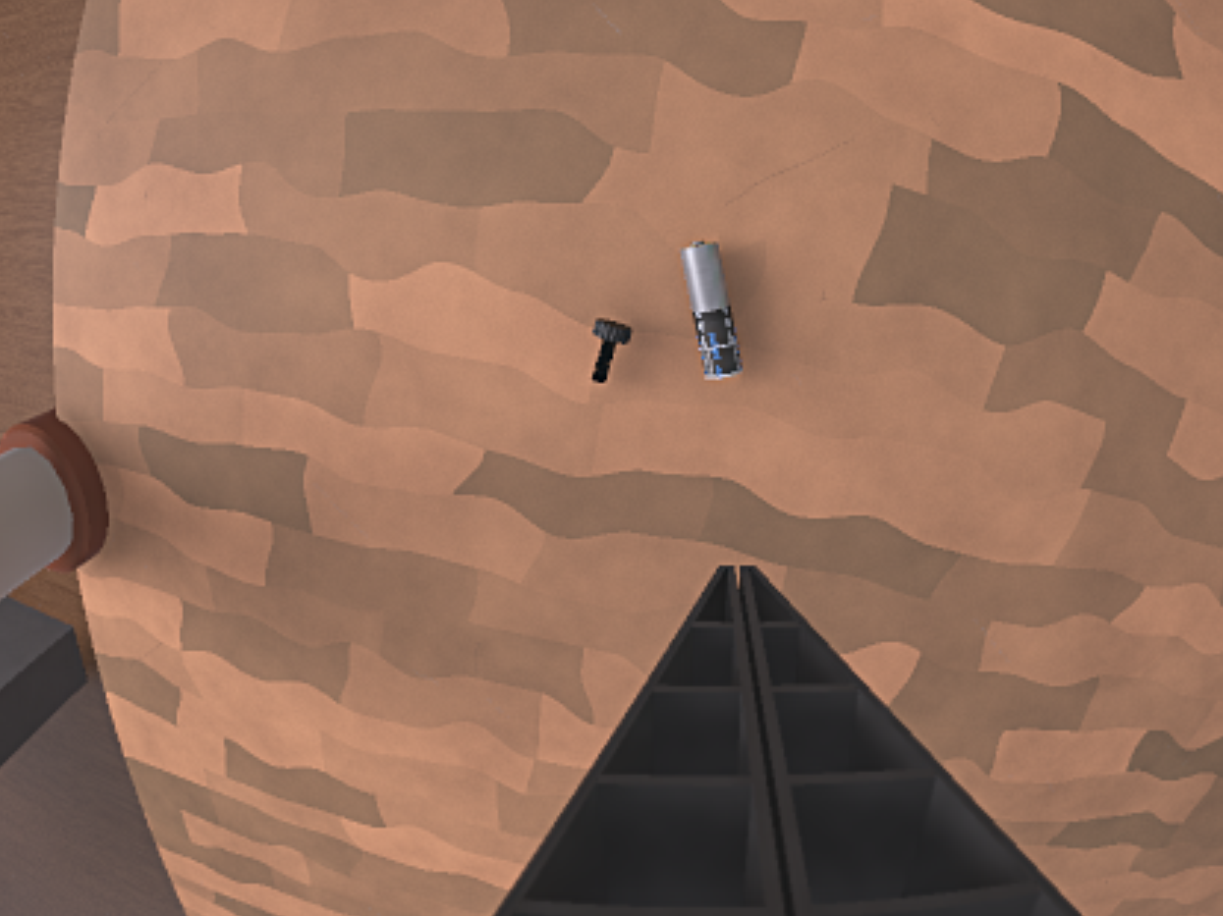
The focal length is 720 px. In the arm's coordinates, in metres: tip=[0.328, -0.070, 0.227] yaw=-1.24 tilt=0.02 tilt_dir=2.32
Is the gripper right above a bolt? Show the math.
Bolt: pixel (608, 349)
Going straight down, the gripper lands at: (723, 423)
Offset right in the picture ~ -0.043 m
Offset up in the picture ~ 0.031 m
Picture right, in the arm's axes = (cos(yaw), sin(yaw)) = (cos(-1.24), sin(-1.24)) = (0.325, -0.946)
Picture up, in the arm's axes = (-sin(yaw), cos(yaw)) = (0.946, 0.325)
Move = offset right * picture right + offset up * picture up = -0.043 * (0.325, -0.946) + 0.031 * (0.946, 0.325) = (0.015, 0.051) m
New position = tip + move = (0.328, -0.070) + (0.015, 0.051) = (0.343, -0.019) m
Length of the move = sqrt(0.015**2 + 0.051**2) = 0.053 m
Lined up (within 0.02 m)? 0.053 >= 0.02, so no
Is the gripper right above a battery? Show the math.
Battery: pixel (711, 310)
Going straight down, the gripper lands at: (723, 423)
Offset right in the picture ~ -0.005 m
Offset up in the picture ~ 0.046 m
Picture right, in the arm's axes = (cos(yaw), sin(yaw)) = (cos(-1.24), sin(-1.24)) = (0.325, -0.946)
Picture up, in the arm's axes = (-sin(yaw), cos(yaw)) = (0.946, 0.325)
Move = offset right * picture right + offset up * picture up = -0.005 * (0.325, -0.946) + 0.046 * (0.946, 0.325) = (0.042, 0.020) m
New position = tip + move = (0.328, -0.070) + (0.042, 0.020) = (0.370, -0.050) m
Length of the move = sqrt(0.042**2 + 0.020**2) = 0.047 m
Lined up (within 0.02 m)? 0.047 >= 0.02, so no
